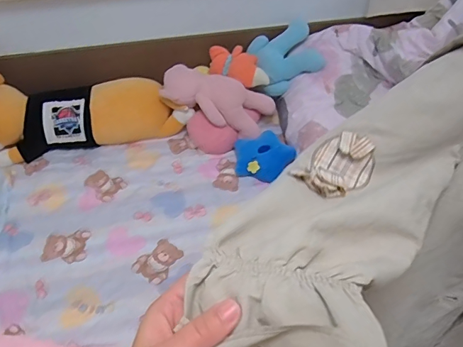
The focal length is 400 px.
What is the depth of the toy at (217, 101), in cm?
122.4
